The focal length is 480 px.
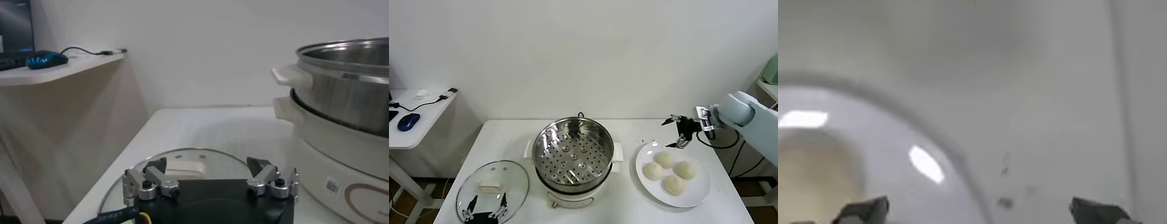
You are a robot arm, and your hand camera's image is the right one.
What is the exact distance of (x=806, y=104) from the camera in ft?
1.209

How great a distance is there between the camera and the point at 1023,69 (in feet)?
1.570

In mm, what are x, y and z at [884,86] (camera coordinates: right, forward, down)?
(-76, 412, -22)

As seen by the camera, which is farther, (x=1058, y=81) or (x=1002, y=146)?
(x=1058, y=81)

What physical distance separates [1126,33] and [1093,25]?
44mm

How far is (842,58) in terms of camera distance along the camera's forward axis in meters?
0.404

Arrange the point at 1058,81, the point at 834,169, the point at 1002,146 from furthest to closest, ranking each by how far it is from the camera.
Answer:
1. the point at 1058,81
2. the point at 1002,146
3. the point at 834,169

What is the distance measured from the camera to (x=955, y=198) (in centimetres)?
39.2

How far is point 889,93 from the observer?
403 millimetres

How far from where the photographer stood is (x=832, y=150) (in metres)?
0.375

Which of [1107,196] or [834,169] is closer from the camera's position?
[834,169]

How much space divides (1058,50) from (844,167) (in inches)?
9.87

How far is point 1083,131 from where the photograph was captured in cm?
49.0

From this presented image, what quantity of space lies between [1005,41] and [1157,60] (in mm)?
169

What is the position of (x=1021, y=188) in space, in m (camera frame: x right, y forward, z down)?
(0.045, 0.447, 0.069)

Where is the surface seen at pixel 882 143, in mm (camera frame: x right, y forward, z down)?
(-73, 387, 25)

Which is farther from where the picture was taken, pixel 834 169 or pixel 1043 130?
pixel 1043 130

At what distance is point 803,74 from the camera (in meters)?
0.387

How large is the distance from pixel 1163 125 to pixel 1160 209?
0.279 feet

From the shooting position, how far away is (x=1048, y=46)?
49.9 centimetres

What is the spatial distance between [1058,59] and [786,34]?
266 mm

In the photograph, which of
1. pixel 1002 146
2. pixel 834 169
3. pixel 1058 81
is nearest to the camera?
pixel 834 169

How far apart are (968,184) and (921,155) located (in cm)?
4.5
